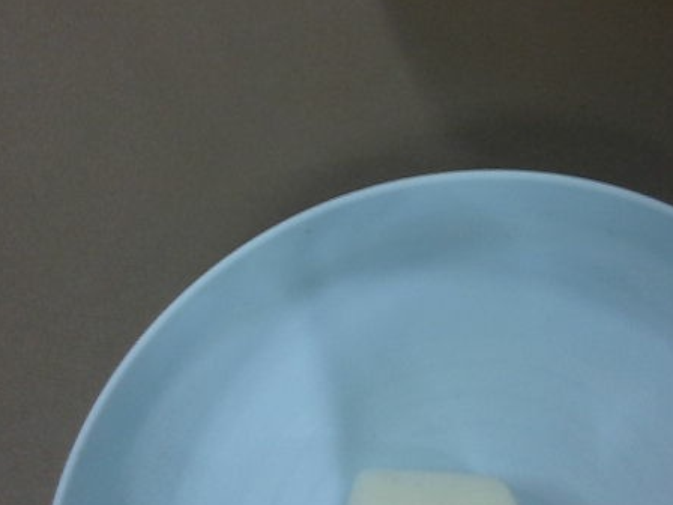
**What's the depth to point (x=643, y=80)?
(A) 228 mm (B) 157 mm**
B

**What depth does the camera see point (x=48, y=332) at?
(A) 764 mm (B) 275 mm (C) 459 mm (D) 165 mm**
D

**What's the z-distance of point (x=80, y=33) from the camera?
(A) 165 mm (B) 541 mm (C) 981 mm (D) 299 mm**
A

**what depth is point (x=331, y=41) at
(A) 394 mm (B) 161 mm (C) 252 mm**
B

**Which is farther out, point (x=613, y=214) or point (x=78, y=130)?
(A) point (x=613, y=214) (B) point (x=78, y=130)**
B

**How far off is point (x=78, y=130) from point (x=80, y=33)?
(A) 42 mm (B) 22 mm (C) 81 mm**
B

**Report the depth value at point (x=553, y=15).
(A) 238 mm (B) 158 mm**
B

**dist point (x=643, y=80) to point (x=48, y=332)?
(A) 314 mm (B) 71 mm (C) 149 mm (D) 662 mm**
C

